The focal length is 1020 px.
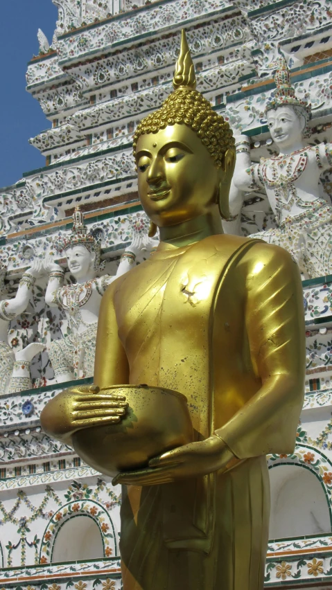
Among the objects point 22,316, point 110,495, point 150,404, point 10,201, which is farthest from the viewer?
point 10,201

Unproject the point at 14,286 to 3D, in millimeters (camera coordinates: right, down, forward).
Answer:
(-1364, -78, 9172)

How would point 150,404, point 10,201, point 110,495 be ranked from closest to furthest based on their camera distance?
point 150,404 < point 110,495 < point 10,201

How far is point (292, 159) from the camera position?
7324 millimetres

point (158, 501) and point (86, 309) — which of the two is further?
point (86, 309)

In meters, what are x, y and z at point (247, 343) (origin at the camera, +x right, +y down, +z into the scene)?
(0.31, 0.18, 3.89)

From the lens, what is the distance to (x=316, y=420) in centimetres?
636

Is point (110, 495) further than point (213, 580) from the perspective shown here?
Yes

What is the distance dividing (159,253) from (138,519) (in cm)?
115

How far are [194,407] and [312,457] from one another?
2.74m

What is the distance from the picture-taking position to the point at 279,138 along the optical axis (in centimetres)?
754

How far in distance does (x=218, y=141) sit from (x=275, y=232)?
312 cm

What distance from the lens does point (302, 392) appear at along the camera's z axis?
375 centimetres

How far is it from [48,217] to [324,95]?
10.4ft

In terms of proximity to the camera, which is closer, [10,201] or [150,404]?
[150,404]

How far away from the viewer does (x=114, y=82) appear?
454 inches

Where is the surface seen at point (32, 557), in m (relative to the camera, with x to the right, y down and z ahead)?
(-0.96, 1.89, 7.32)

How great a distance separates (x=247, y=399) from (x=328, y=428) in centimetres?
261

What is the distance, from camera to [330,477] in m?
6.18

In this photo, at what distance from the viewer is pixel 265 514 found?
3787mm

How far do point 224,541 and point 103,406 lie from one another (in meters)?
0.67

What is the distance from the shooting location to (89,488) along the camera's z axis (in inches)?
287

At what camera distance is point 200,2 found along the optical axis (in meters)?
11.2
